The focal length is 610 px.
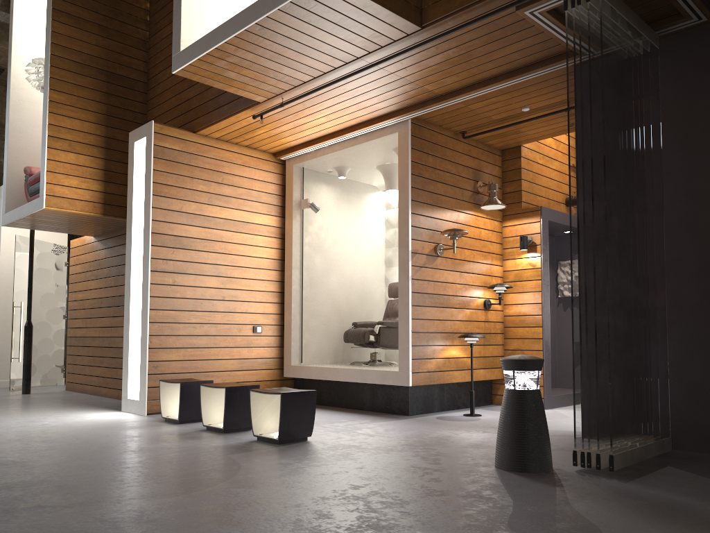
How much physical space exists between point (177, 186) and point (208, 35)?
7.01ft

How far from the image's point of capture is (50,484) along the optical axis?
131 inches

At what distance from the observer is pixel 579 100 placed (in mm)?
3896

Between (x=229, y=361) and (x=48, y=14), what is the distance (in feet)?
14.6

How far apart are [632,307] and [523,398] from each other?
932mm

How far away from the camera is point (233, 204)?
23.4 feet

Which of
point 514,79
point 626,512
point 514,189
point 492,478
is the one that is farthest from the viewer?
point 514,189

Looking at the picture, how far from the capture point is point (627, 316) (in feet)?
12.6

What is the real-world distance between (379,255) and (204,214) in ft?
8.81

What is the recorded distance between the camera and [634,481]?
344 cm

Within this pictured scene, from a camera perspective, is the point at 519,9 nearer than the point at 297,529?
No

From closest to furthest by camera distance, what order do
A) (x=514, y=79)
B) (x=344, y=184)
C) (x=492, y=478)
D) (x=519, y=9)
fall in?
(x=492, y=478), (x=519, y=9), (x=514, y=79), (x=344, y=184)

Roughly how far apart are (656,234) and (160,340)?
4.75 meters

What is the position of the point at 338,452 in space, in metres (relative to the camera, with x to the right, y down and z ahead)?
(-0.11, 1.09, 4.29)

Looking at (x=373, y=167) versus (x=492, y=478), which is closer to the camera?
(x=492, y=478)

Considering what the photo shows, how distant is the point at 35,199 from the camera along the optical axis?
23.0 feet

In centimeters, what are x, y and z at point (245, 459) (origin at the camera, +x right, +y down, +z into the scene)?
(-73, 107, 406)

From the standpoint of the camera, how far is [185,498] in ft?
10.0

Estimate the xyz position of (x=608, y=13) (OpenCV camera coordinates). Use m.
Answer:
(1.59, -1.77, 3.84)

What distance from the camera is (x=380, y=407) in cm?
659

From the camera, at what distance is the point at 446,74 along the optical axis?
208 inches

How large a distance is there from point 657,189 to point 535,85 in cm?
175

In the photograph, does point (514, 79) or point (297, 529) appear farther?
point (514, 79)
